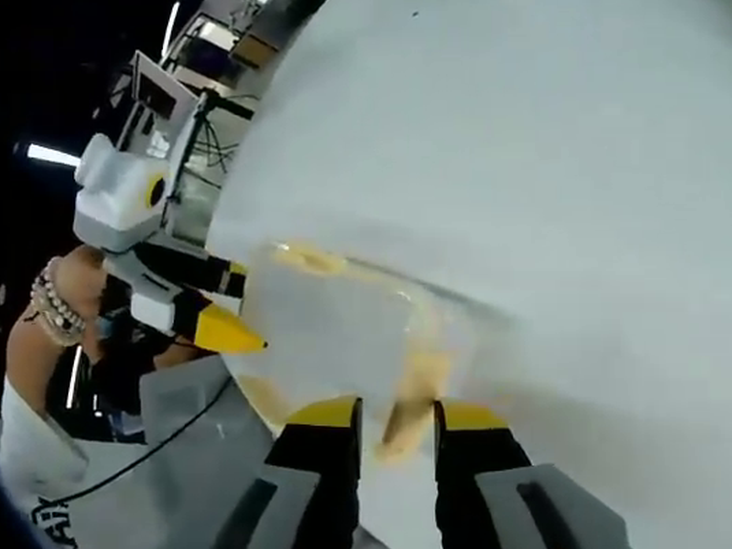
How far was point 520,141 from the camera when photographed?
16.4 centimetres

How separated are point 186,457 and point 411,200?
42.2 cm

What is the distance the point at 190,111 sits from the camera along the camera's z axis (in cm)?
56.7

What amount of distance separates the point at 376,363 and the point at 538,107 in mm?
229

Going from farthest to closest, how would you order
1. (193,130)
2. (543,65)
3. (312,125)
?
(193,130)
(312,125)
(543,65)

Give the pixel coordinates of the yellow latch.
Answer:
[415, 399]

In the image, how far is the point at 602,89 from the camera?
119 mm

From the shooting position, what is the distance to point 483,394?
156 millimetres

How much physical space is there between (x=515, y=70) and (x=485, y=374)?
0.235 meters

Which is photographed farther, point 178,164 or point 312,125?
point 178,164

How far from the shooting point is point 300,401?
0.272 m

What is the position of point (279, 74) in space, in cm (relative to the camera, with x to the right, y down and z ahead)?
(-23.3, -50.4, 58.6)

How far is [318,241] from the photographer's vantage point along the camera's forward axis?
0.297 metres

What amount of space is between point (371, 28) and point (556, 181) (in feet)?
1.326

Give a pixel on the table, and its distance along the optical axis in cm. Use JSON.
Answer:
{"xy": [560, 145], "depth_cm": 14.3}

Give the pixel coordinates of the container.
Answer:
(341,337)

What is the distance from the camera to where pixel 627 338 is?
10.3 cm

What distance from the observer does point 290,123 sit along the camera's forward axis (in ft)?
1.393

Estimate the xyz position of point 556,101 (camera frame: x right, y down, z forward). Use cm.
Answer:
(13.1, -12.4, 14.5)

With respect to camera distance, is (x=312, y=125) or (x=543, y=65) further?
(x=312, y=125)

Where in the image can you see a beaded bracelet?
(41, 299)
